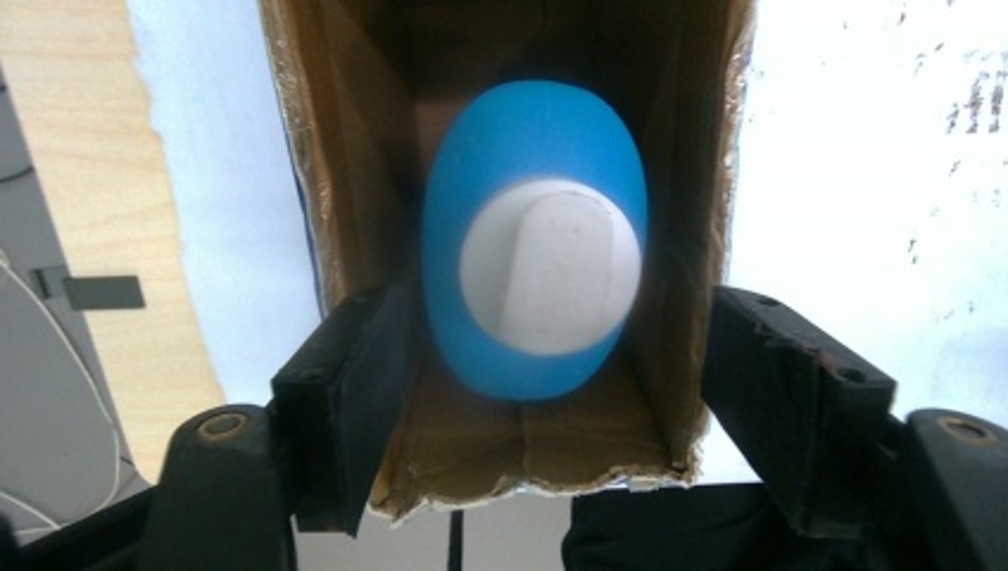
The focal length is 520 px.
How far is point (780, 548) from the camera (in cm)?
46.8
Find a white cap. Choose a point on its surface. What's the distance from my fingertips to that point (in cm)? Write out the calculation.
Where the fingertips would meet: at (548, 320), depth ≈ 11.4 cm
White cap: at (550, 248), depth ≈ 8.4 cm
Forward = object depth - fingertip depth = 8.4 - 11.4 = -3.0 cm
Right of the fingertips ≈ -0.2 cm
Down from the fingertips ≈ -1.4 cm
Distance = sqrt(forward^2 + right^2 + down^2) = sqrt((-3.0)^2 + (-0.2)^2 + (-1.4)^2) = 3.3 cm
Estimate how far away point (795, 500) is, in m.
0.07
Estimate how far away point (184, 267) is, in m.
0.30
